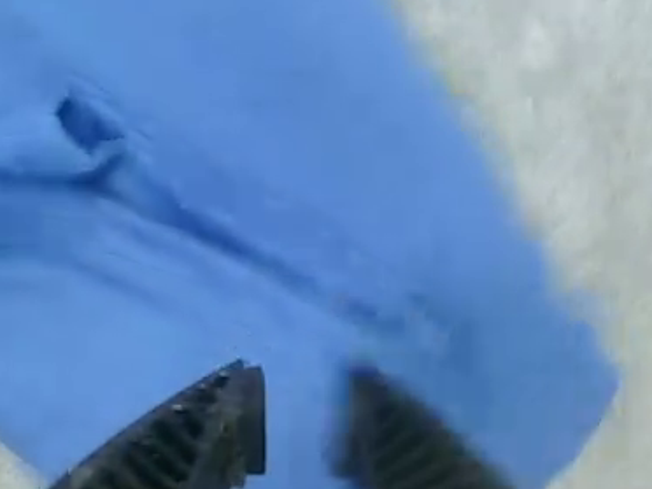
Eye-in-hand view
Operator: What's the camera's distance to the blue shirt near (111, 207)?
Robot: The camera depth at the blue shirt near (111, 207) is 169 mm.
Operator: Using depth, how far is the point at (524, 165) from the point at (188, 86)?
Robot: A string stretched from the point at (524, 165) to the point at (188, 86) would measure 81 mm.
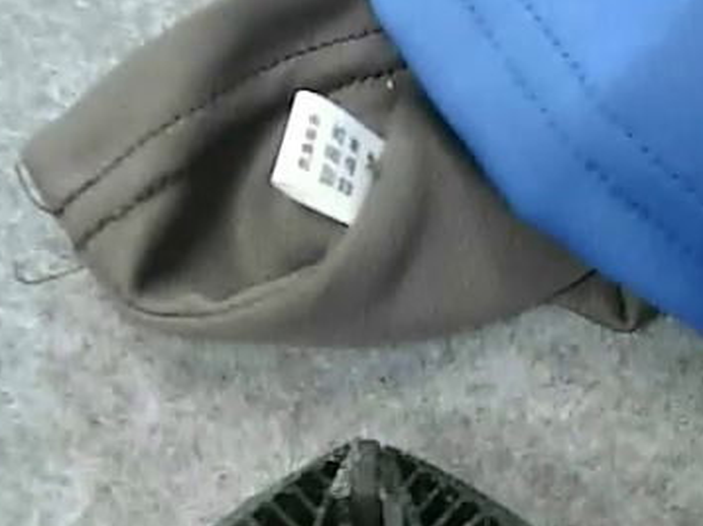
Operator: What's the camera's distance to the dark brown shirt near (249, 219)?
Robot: The camera depth at the dark brown shirt near (249, 219) is 145 mm.
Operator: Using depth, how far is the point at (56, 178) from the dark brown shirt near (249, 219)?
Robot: A string stretched from the point at (56, 178) to the dark brown shirt near (249, 219) would measure 29 mm.
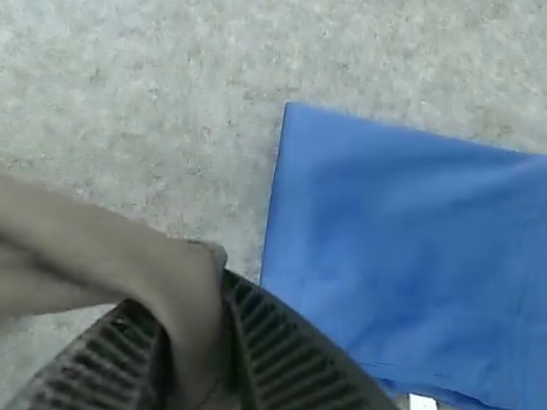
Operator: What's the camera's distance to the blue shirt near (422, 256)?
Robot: The camera depth at the blue shirt near (422, 256) is 292 mm.
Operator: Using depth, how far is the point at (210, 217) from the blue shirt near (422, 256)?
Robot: A string stretched from the point at (210, 217) to the blue shirt near (422, 256) would measure 114 mm.
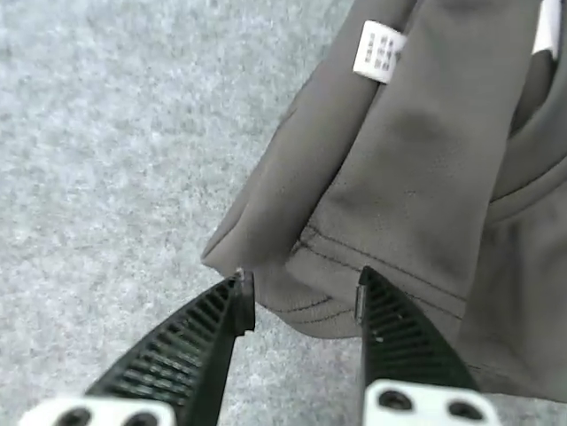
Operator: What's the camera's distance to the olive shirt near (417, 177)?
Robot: The camera depth at the olive shirt near (417, 177) is 123 mm.
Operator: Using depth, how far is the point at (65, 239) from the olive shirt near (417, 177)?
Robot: A string stretched from the point at (65, 239) to the olive shirt near (417, 177) would measure 128 mm.
